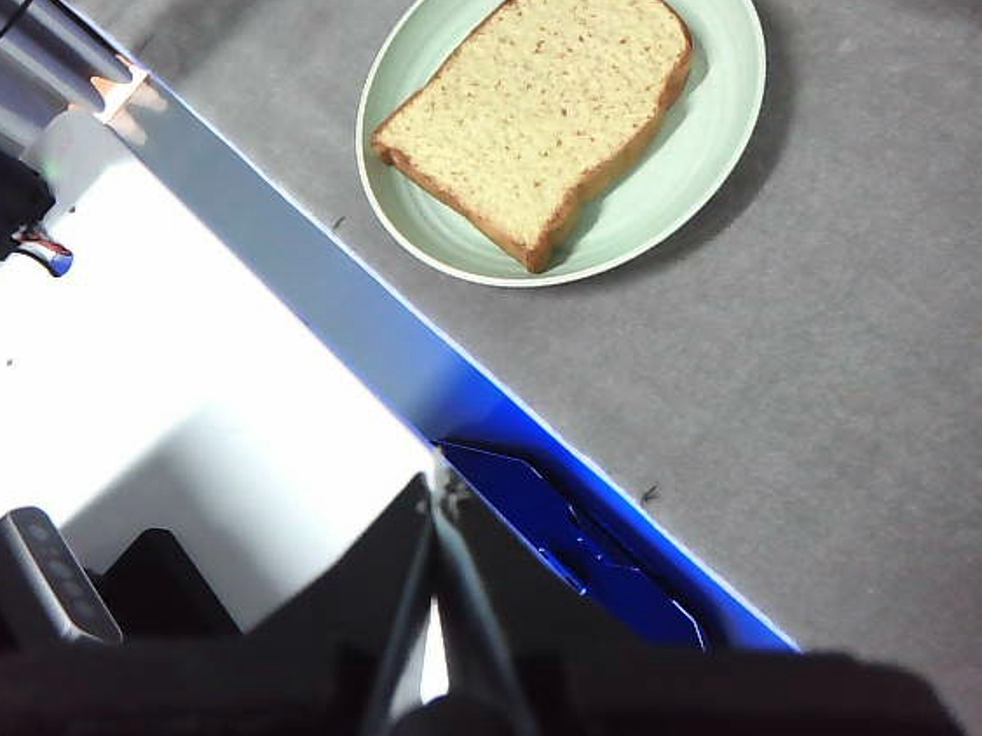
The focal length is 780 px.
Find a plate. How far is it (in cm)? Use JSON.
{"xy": [721, 150], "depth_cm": 35.7}
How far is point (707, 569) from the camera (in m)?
0.316
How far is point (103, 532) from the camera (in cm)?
42.9
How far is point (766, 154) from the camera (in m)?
0.357
